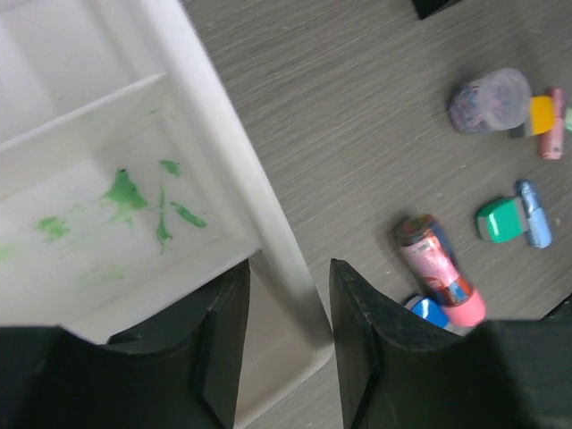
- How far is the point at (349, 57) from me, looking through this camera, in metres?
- Close to 0.383 m.
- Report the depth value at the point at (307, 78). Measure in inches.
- Approximately 14.6 in.
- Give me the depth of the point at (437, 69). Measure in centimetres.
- Approximately 41.4 cm.
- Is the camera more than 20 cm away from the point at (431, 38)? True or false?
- true
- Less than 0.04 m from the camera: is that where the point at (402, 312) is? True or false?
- false
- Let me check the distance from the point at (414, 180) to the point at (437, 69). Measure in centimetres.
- The distance is about 12.4 cm.
